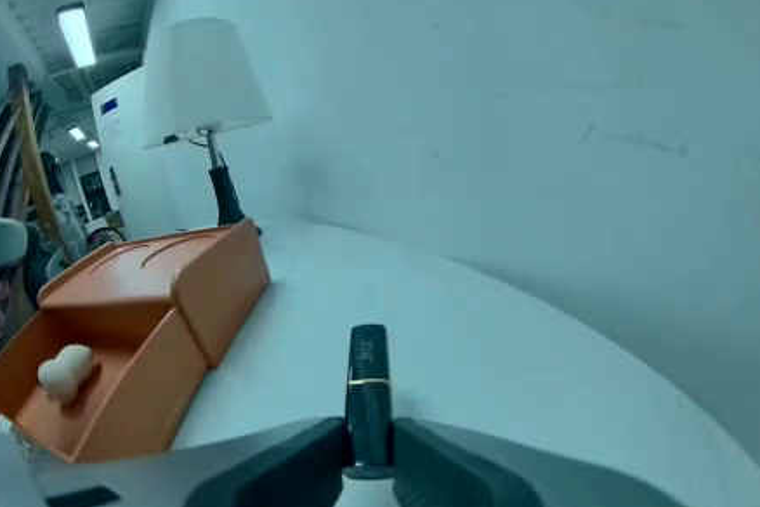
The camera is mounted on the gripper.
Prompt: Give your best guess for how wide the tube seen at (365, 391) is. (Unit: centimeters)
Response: 2.0 centimetres or so.

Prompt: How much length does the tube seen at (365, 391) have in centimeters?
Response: close to 7.1 centimetres

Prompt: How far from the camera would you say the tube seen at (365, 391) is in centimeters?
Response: About 11.5 centimetres from the camera.

